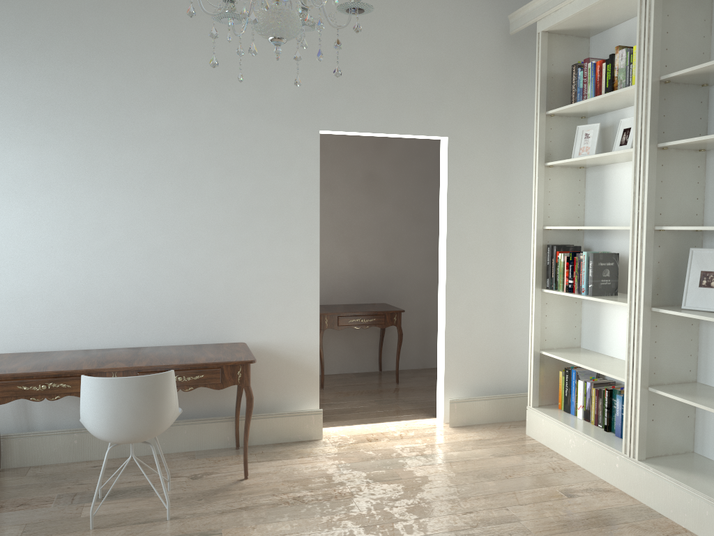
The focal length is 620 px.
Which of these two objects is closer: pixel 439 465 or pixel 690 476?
pixel 690 476

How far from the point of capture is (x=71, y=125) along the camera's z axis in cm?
358

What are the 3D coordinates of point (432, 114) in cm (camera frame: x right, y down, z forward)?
(51, -105, 420)

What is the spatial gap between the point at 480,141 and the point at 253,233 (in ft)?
5.61

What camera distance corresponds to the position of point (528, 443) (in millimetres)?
3972

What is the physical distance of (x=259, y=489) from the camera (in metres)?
3.25

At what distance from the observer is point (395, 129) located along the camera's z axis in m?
4.14

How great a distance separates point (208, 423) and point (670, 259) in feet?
9.15

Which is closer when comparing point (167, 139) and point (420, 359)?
point (167, 139)

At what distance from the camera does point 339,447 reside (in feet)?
12.7

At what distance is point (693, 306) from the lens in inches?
119

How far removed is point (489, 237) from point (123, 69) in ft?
8.59

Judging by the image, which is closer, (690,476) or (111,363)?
(690,476)

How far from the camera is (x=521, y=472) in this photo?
11.5 ft

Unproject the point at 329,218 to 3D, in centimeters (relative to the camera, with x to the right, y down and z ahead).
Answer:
(-25, -45, 571)

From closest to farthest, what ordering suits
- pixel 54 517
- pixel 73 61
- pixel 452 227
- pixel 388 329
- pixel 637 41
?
pixel 54 517 → pixel 637 41 → pixel 73 61 → pixel 452 227 → pixel 388 329

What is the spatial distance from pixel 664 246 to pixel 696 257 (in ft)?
0.52

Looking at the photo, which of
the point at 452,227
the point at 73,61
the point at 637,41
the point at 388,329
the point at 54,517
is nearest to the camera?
the point at 54,517

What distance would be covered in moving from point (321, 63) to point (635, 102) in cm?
190

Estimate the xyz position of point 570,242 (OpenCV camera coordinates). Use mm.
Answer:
(1417, -169, 4114)

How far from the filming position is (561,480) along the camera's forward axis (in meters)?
3.39

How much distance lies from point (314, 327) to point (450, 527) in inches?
63.7

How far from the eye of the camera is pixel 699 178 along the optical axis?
10.4 feet
